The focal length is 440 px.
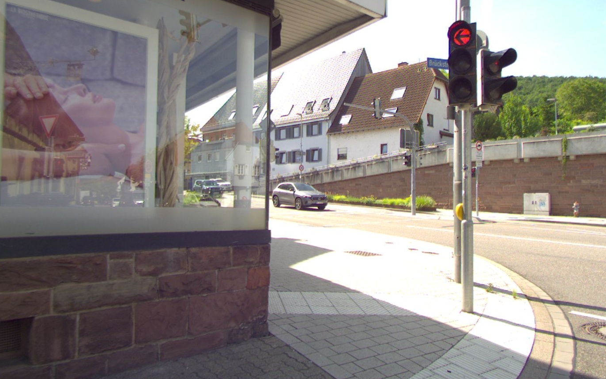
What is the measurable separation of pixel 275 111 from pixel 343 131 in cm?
1322

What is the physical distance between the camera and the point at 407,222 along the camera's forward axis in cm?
1919

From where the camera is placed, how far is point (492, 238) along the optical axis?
13.5 m

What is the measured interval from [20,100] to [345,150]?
4327 cm

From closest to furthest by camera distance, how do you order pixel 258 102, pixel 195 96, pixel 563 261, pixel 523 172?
pixel 195 96
pixel 563 261
pixel 523 172
pixel 258 102

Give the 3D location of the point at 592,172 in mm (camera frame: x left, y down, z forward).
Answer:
(-16812, -937, 26747)

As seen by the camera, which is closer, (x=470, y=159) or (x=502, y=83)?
(x=502, y=83)

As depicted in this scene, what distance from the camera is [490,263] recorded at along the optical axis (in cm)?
845

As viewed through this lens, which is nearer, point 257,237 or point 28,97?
point 28,97

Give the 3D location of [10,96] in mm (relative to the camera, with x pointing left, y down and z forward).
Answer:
(2218, -674, 3179)

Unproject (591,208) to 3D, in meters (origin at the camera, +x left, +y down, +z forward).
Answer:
(-16.74, 1.04, 26.72)

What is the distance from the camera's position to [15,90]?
319 cm

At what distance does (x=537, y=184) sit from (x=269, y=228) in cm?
2163

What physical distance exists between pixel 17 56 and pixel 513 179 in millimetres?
30827

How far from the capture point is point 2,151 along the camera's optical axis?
124 inches

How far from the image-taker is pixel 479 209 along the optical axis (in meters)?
31.2

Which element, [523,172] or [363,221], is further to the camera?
[523,172]

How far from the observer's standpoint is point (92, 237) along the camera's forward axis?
3069 mm

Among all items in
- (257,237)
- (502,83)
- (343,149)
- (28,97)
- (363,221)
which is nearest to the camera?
(28,97)

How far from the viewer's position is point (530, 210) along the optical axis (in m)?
28.7

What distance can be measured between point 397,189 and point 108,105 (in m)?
33.7

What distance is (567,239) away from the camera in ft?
44.1

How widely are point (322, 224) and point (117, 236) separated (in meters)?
14.6
